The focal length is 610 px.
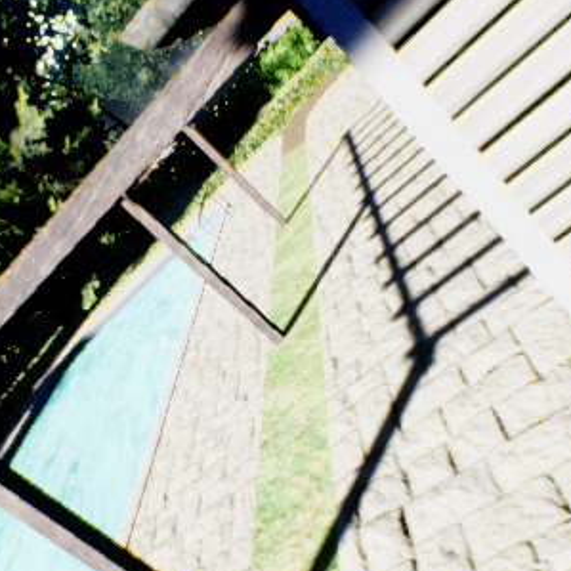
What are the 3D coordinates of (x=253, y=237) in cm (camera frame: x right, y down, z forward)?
(-81, -106, 1431)

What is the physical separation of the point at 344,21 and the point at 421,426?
3.67 metres

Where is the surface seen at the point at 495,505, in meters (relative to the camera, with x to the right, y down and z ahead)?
(1.34, 1.44, 4.01)

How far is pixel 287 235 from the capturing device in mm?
12264

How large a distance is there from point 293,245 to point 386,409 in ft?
20.4

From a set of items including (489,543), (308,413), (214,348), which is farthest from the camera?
(214,348)

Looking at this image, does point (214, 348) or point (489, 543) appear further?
point (214, 348)

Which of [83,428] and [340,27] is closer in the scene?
[340,27]

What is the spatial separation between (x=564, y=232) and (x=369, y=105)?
12965 millimetres

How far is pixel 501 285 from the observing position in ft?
18.9

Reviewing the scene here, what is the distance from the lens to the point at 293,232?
12.1 meters

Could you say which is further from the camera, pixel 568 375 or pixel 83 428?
pixel 83 428

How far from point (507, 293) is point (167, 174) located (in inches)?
1260

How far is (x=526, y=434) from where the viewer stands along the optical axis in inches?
168

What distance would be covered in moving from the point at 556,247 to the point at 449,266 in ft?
13.6

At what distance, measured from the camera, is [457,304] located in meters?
6.04

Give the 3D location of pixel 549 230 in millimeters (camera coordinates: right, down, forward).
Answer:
(1039, -209, 2567)

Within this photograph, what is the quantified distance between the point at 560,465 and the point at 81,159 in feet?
83.2

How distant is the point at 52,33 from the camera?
2479 inches

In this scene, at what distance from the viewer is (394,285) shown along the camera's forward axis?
23.9 feet

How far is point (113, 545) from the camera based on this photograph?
387cm

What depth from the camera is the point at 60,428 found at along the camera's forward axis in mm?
21665

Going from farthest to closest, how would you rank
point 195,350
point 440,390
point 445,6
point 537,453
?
point 195,350, point 440,390, point 537,453, point 445,6
